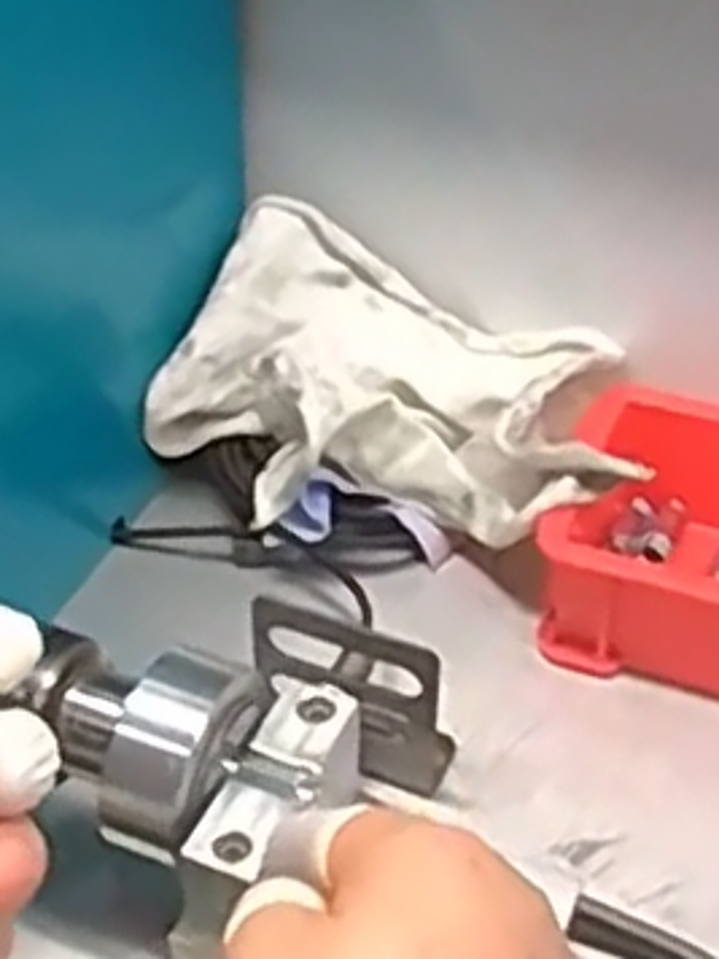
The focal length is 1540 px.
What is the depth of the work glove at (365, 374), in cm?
55.6
